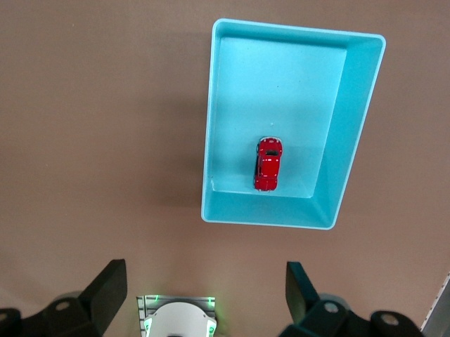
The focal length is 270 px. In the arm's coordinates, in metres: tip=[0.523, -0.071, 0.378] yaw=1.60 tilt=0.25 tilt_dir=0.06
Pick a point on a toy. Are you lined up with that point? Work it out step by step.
Toy: pixel (269, 149)
Spot straight below the gripper: (217, 129)
Gap right in the picture: about 0.097 m
Gap up in the picture: about -0.032 m
Picture right, in the arm's axes = (cos(yaw), sin(yaw)) = (cos(1.60), sin(1.60)) = (-0.029, 1.000)
Picture up, in the arm's axes = (-sin(yaw), cos(yaw)) = (-1.000, -0.029)
Move = gap right * picture right + gap up * picture up = 0.097 * (-0.029, 1.000) + (-0.032) * (-1.000, -0.029) = (0.029, 0.098) m
Target = tip + move = (0.523, -0.071) + (0.029, 0.098) = (0.552, 0.027) m
Distance to move = sqrt(0.029^2 + 0.098^2) = 0.102 m
Lined up (within 0.02 m)? 0.102 >= 0.02, so no
